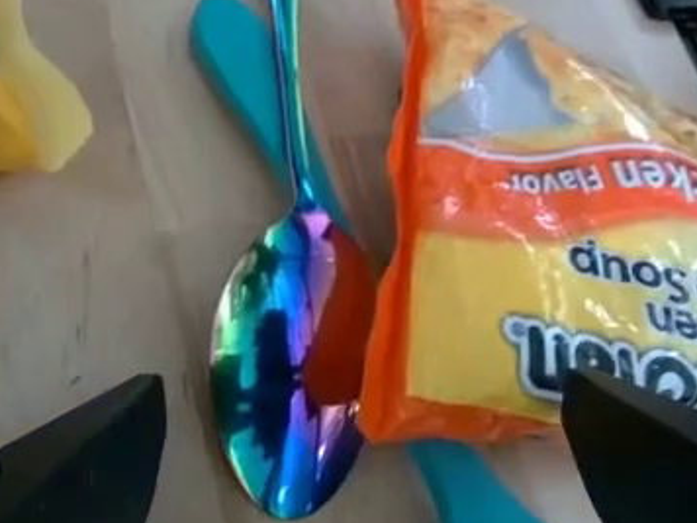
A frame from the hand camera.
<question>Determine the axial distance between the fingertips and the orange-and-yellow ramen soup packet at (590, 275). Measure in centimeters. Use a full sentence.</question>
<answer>Depth-wise, along the approach, the orange-and-yellow ramen soup packet at (590, 275) lies in front of the fingers by 2.2 cm.</answer>
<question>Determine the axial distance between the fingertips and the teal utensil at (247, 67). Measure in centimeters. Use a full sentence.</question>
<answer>Depth-wise, along the approach, the teal utensil at (247, 67) lies in front of the fingers by 5.3 cm.</answer>
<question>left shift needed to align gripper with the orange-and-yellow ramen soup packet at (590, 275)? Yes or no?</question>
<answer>No</answer>
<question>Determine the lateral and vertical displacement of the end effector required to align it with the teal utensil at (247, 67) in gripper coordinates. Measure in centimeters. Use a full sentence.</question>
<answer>To line the gripper up with the teal utensil at (247, 67) in its own frame, it should move 2.2 cm left and 5.2 cm up.</answer>
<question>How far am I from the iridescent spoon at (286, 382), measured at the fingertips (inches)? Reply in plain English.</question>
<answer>Straight-line range from the fingertips to the iridescent spoon at (286, 382): 0.5 in.</answer>
